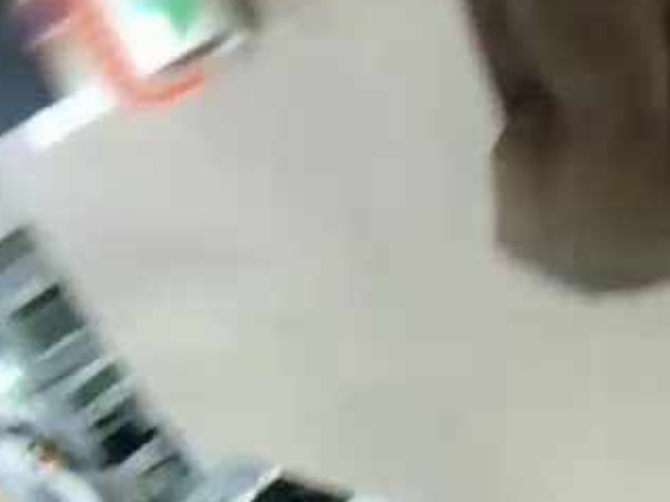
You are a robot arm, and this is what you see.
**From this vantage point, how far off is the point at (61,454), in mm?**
The range from the camera to the point at (61,454) is 2138 millimetres.

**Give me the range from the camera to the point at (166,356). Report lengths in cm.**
Along the camera's viewing axis, the point at (166,356) is 69.2 centimetres out.

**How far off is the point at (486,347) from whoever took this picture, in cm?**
Relative to the camera, the point at (486,347) sits at a depth of 37.5 centimetres.

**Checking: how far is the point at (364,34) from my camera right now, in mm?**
Looking through the camera, the point at (364,34) is about 320 millimetres away.

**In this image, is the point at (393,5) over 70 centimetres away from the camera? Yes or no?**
no

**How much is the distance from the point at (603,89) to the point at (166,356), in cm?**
As the crow flies, the point at (603,89) to the point at (166,356) is 53.9 centimetres.

